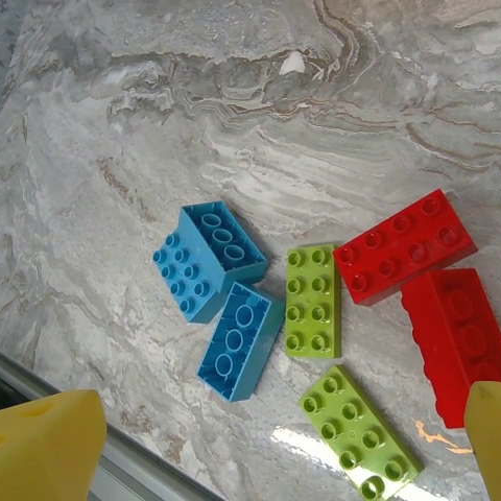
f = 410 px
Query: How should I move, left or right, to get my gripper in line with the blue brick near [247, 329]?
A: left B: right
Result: A
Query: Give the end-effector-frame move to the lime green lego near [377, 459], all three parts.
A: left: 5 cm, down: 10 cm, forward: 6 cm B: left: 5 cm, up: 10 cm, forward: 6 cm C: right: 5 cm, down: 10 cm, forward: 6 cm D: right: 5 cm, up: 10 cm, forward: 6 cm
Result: C
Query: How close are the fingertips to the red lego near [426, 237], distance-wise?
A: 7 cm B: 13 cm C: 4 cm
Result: B
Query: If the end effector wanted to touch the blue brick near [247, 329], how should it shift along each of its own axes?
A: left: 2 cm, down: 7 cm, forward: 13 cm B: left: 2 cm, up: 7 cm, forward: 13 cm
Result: A
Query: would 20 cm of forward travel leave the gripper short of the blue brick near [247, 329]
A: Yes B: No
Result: B
